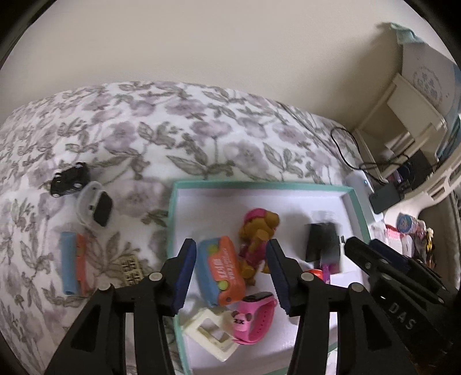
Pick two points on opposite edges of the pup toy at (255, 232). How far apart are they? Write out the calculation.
Real size ≈ 6.9 cm
Edge pixels: (241, 272), (265, 209)
Size in pixels = √((265 - 241)² + (272 - 209)²) = 67 px
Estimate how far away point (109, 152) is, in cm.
21.2
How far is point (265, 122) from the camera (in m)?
0.318
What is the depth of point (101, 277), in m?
0.143
